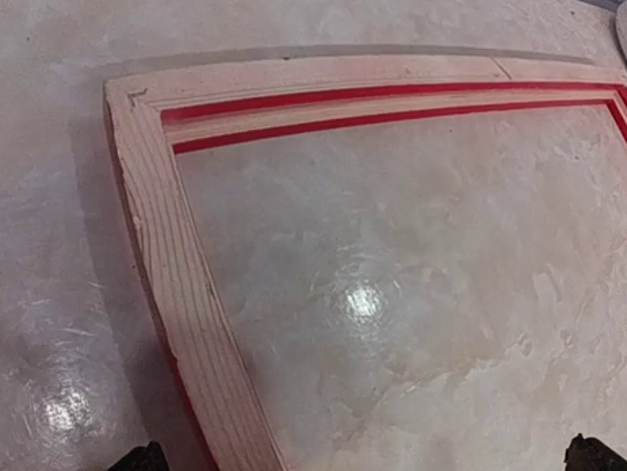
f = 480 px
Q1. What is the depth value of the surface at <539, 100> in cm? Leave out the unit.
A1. 24.1

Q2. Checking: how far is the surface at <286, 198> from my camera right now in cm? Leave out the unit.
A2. 16.3

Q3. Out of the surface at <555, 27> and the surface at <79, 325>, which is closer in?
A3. surface at <79, 325>

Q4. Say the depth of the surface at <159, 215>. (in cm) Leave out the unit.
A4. 12.7

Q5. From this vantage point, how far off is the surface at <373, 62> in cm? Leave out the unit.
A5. 18.0

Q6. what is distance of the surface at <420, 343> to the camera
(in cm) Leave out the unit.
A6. 16.2

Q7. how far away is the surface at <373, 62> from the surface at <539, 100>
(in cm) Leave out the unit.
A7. 12.0

